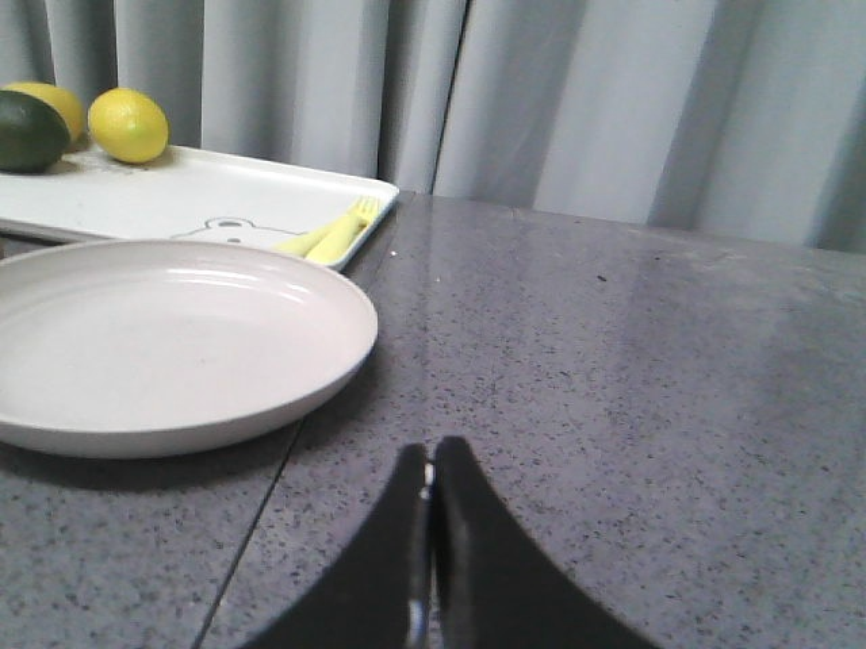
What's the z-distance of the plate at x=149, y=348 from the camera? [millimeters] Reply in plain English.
The depth is 329 millimetres.
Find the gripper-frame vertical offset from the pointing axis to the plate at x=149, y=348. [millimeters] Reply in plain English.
It's 62 millimetres down.
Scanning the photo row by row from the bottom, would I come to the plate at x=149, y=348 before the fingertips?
No.
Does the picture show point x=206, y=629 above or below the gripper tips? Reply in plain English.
In the picture, point x=206, y=629 is below the gripper tips.
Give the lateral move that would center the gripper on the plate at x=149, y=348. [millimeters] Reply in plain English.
Close to 140 millimetres left.
